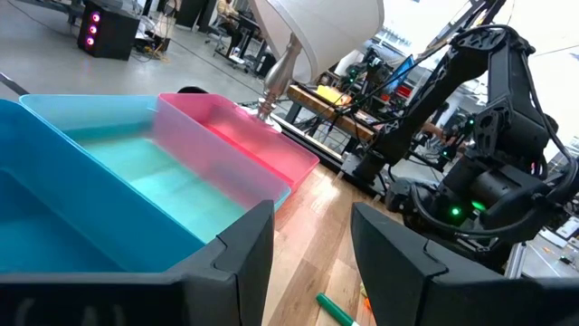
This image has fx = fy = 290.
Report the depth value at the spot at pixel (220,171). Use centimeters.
Looks like 42.2 centimeters.
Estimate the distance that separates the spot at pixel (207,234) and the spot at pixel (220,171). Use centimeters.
I'd say 10.9 centimeters.
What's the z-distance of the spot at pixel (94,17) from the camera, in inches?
Its depth is about 111.7 inches.
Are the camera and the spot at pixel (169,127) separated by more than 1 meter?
No
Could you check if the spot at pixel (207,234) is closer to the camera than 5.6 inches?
No
